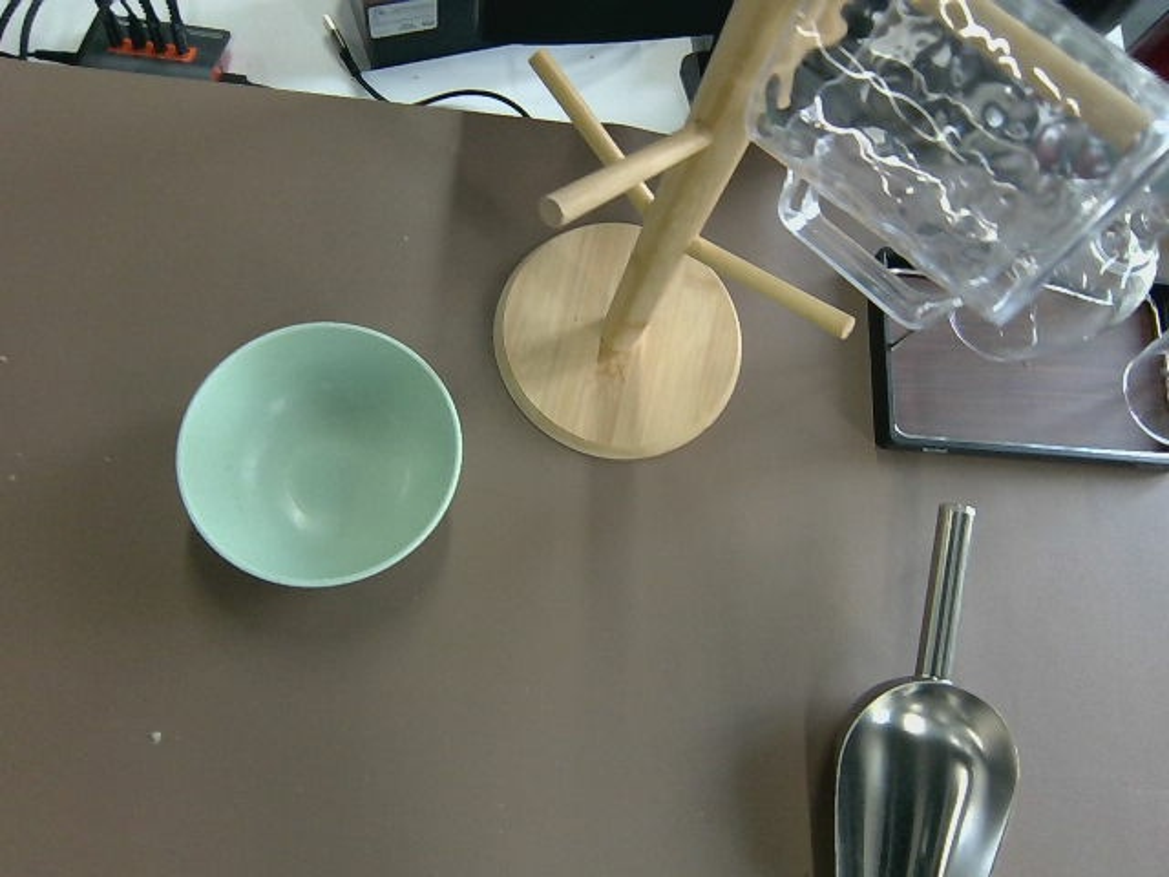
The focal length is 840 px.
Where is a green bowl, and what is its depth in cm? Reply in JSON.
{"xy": [318, 461], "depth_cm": 45.4}
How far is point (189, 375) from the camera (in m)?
0.47
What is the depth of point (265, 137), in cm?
51.3
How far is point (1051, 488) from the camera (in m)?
0.53
